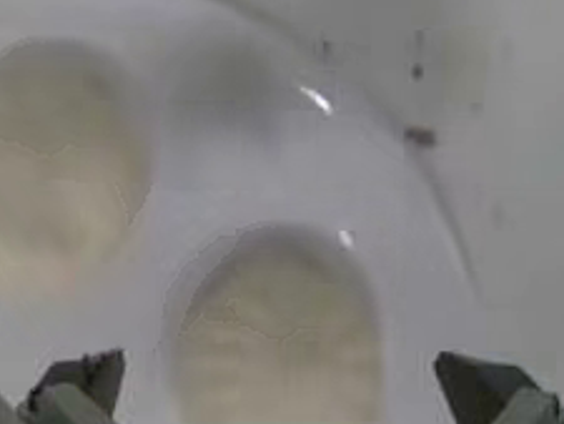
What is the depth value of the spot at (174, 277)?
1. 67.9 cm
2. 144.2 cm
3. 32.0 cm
3
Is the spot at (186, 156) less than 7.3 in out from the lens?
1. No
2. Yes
1
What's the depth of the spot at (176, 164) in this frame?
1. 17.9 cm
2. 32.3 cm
2
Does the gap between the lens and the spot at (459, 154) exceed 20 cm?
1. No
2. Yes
2
